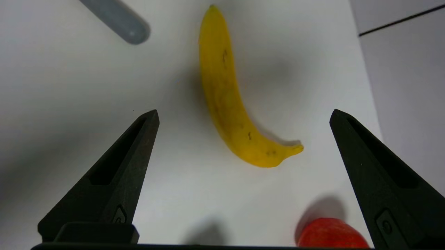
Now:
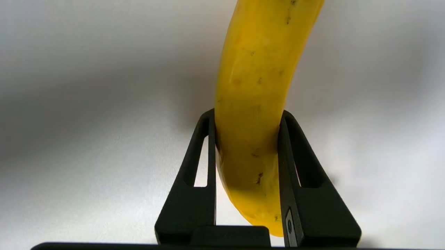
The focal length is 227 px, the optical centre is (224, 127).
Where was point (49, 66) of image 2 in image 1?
[108, 124]
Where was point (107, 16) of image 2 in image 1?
[137, 90]
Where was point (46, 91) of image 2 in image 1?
[107, 139]
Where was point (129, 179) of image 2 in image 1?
[162, 186]
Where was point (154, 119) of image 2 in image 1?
[171, 142]
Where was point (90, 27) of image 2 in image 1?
[129, 98]
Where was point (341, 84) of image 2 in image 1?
[275, 98]
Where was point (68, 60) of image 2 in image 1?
[118, 118]
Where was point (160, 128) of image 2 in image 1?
[175, 148]
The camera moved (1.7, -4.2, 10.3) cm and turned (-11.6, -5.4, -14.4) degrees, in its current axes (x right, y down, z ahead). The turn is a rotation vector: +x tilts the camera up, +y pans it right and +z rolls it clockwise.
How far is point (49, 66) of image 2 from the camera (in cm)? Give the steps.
Same point in image 1: (108, 124)
Lens distortion: small
Corrected for the turn = (108, 124) rotated by (11.6, 5.4, 14.4) degrees = (140, 53)
Shift in x = 140 - 49 = 91 px
Pixels from centre = 140 - 224 = -84 px
Depth = (focal length * move right - pixels from centre * move ahead) / shift = (227 * 1.7 - (-84) * 10.3) / 91 = (385.9 - (-865.2)) / 91 = 1251.1 / 91 = 13.7 cm
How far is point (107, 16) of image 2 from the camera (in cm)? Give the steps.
Same point in image 1: (137, 90)
Lens distortion: small
Corrected for the turn = (137, 90) rotated by (11.6, 5.4, 14.4) degrees = (174, 24)
Shift in x = 174 - 107 = 67 px
Pixels from centre = 174 - 224 = -50 px
Depth = (focal length * move right - pixels from centre * move ahead) / shift = (227 * 1.7 - (-50) * 10.3) / 67 = (385.9 - (-515)) / 67 = 900.9 / 67 = 13.4 cm
